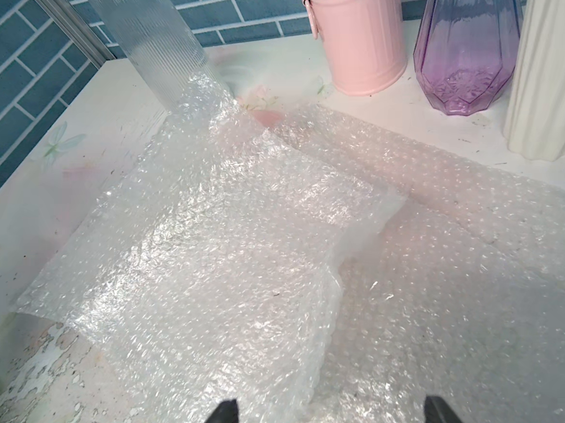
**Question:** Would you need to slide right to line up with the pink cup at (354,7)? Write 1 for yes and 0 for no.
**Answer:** 1

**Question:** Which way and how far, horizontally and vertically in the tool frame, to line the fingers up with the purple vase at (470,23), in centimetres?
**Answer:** right by 11.6 centimetres, up by 10.6 centimetres

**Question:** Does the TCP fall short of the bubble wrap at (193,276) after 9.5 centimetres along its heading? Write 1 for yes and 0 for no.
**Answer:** 1

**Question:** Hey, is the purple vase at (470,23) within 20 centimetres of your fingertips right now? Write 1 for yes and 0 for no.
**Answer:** 0

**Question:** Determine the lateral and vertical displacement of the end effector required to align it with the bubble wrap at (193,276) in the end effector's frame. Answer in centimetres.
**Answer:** left by 12.8 centimetres, down by 9.8 centimetres

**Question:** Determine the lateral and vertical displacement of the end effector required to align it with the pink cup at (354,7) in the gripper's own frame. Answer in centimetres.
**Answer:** right by 2.8 centimetres, up by 12.2 centimetres

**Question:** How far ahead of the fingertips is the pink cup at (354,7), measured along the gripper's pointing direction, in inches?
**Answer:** 11.5 inches

